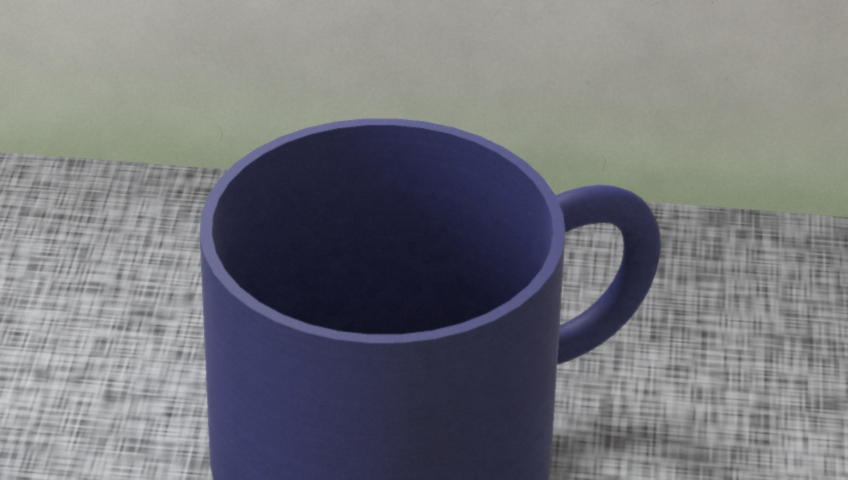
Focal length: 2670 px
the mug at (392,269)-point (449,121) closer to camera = the mug at (392,269)
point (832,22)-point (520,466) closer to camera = point (520,466)
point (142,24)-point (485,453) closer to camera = point (485,453)
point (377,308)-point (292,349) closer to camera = point (292,349)
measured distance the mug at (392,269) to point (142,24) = 6 in
